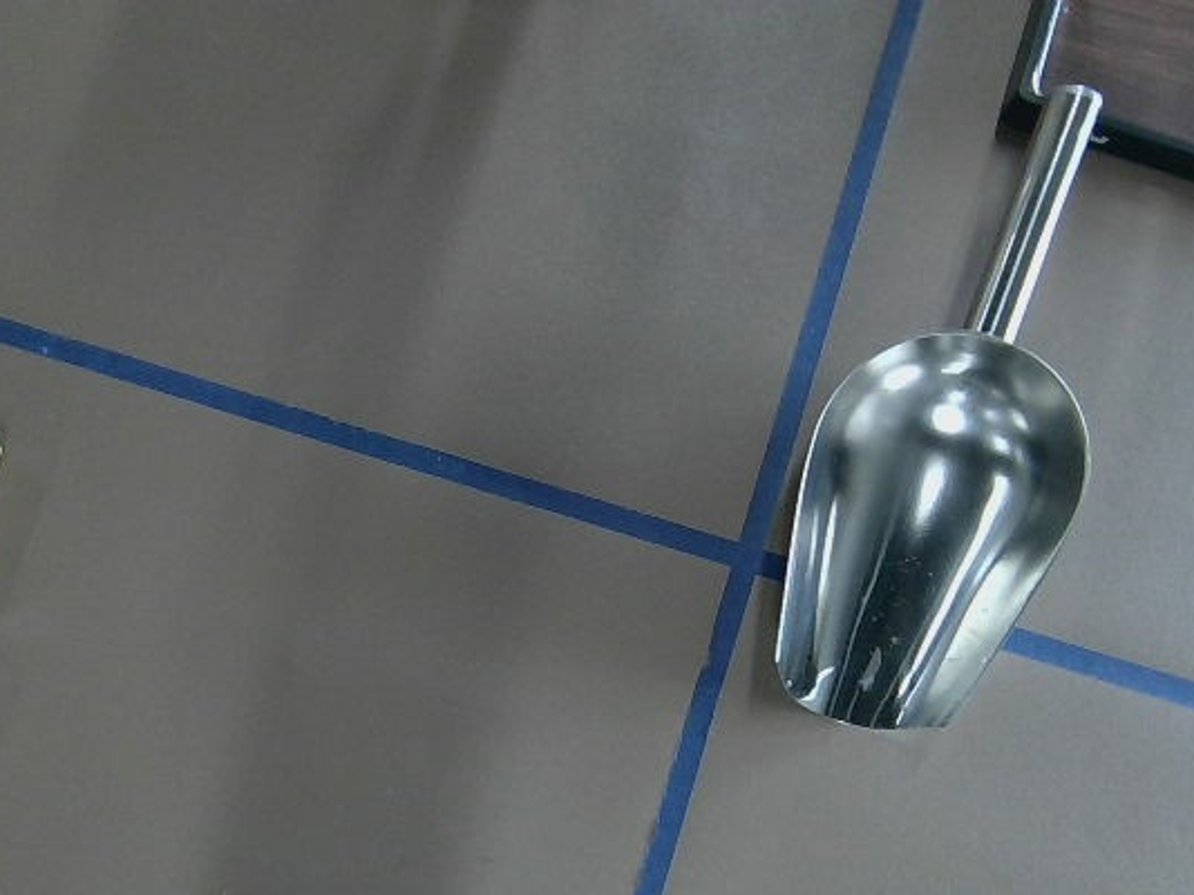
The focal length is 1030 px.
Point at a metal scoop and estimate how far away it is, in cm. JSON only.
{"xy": [946, 459], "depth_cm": 36.5}
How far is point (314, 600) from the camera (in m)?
0.398
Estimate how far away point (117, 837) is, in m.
0.389
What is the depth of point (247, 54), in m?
0.421
